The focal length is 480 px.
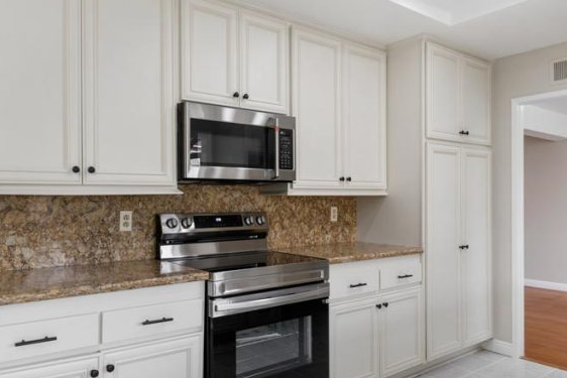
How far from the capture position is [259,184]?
10.4 feet

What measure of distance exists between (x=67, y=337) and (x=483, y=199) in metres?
3.24

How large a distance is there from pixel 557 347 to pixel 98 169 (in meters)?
3.98

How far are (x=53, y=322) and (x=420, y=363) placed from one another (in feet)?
8.19

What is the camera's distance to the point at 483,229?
12.7 ft

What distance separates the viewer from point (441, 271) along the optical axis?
350 cm

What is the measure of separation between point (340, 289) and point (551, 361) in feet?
6.89

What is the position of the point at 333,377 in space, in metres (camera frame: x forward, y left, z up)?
(2.75, -0.29, -1.10)

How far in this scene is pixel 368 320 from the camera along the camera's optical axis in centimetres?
299

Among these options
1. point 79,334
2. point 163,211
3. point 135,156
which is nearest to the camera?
point 79,334

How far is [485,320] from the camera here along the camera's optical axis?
386cm

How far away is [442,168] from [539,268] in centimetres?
460

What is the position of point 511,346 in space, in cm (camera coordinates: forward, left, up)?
(381, -180, -125)

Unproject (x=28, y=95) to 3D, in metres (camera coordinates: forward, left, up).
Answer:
(2.07, 1.11, 0.41)

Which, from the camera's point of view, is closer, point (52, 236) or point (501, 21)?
point (52, 236)

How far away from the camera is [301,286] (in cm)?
253

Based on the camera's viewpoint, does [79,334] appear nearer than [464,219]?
Yes

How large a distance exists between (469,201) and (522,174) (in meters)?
0.50

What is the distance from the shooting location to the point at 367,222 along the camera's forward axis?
3822mm

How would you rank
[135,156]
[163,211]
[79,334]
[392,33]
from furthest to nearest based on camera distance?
[392,33], [163,211], [135,156], [79,334]

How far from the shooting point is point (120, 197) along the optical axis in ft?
8.67

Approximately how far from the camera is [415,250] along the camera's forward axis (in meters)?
3.29
